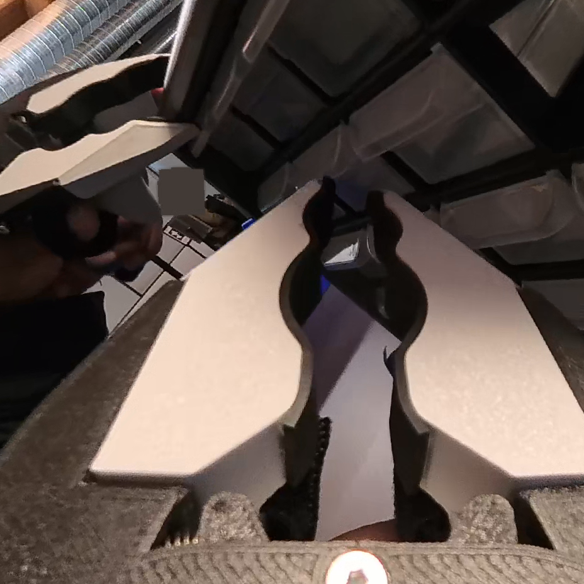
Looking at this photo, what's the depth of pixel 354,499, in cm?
Roughly 30.3cm from the viewpoint.
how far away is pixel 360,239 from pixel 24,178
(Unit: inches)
Roughly 6.2in.
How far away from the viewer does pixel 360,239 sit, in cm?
It's roughly 23.7cm from the lens.
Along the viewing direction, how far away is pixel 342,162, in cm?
About 18.7cm.
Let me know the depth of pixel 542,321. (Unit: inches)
Maybe 3.3in.
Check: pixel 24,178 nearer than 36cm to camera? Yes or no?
Yes
